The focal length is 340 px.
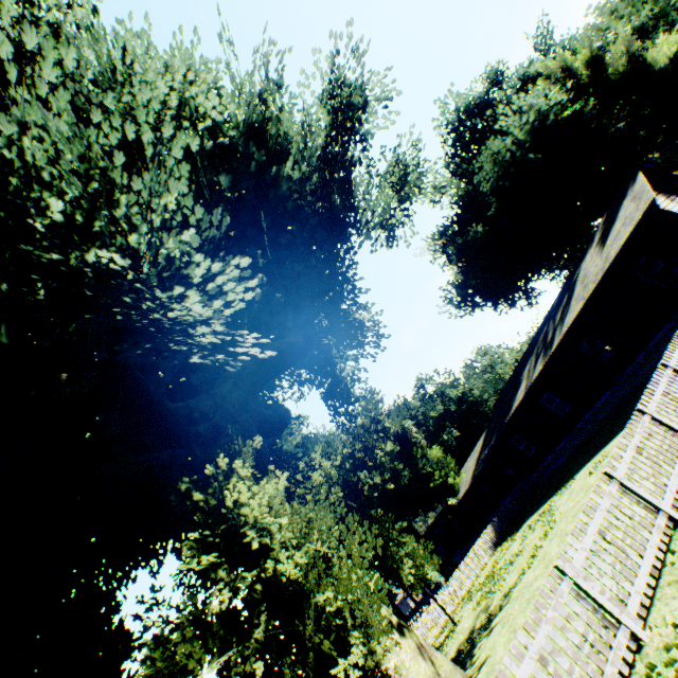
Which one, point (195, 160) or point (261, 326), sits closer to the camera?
point (195, 160)

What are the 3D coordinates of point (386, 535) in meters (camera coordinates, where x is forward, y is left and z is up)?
(21.30, -2.96, -12.35)

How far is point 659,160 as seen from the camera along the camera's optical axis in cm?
7656

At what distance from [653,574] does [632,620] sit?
3.25 ft

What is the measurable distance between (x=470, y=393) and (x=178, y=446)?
161 feet

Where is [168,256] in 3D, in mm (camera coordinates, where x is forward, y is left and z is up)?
(10211, 5121, 2473)

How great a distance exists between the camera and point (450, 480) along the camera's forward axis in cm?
4184

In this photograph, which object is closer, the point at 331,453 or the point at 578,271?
the point at 578,271

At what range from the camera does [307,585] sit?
22.8ft

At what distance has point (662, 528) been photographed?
6.14 meters

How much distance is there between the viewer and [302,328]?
65.8 feet

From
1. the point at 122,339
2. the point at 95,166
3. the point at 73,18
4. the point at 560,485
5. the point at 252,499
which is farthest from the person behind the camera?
the point at 560,485

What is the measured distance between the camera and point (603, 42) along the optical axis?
27.8m

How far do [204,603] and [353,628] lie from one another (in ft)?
9.50

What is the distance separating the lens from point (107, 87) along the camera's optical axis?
12.3 m

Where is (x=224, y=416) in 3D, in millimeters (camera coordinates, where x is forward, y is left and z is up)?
(14414, 4887, -3311)

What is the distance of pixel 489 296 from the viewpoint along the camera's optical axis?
3988cm

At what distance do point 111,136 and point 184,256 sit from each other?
3371 millimetres

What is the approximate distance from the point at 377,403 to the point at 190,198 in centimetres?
4285

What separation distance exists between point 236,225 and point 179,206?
29.9ft

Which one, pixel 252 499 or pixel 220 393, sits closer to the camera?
pixel 252 499

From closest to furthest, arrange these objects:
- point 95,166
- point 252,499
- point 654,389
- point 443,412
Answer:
point 252,499
point 95,166
point 654,389
point 443,412

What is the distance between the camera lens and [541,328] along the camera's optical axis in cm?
2514
